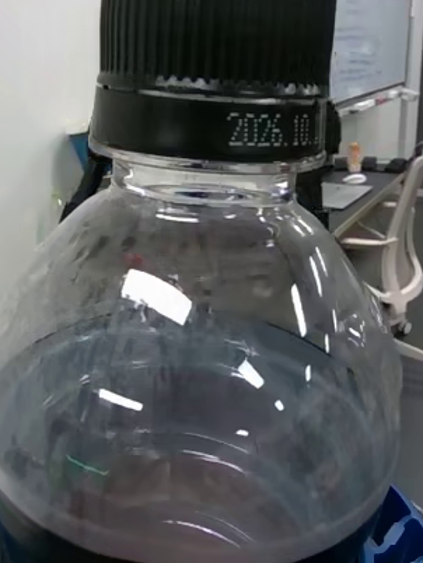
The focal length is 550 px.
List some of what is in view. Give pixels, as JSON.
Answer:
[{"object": "bottle", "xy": [192, 388]}]

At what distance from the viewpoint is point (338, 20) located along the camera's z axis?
116.52 inches

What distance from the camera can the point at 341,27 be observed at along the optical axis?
301.7cm

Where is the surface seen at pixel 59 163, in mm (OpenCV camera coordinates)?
(-509, -396, 1813)

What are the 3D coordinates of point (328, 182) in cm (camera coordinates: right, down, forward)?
(50.5, -43.0, 243.8)

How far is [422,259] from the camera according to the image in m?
3.485

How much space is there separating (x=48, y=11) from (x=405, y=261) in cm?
155.8

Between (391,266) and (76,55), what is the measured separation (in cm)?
131.5

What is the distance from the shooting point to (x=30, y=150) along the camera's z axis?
1700 mm

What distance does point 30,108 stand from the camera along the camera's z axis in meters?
1.676

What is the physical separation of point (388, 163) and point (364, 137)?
1.659 metres

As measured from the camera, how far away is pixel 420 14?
5629 mm

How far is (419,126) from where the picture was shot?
6287 millimetres

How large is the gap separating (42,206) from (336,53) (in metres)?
2.009

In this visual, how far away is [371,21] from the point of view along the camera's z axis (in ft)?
11.206
